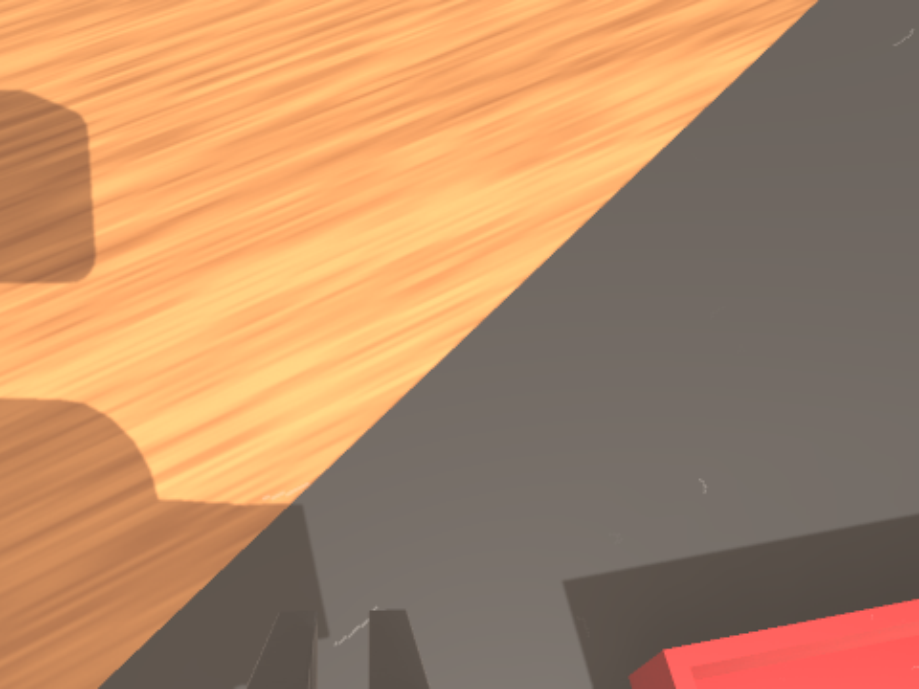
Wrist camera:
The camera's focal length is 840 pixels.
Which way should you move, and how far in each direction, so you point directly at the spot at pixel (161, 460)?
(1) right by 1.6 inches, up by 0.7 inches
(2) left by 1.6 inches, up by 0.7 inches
2
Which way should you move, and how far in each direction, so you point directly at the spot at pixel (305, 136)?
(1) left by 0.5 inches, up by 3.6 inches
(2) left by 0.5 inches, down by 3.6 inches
1
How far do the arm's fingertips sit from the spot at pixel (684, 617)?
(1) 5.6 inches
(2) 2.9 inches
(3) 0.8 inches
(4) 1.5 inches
2
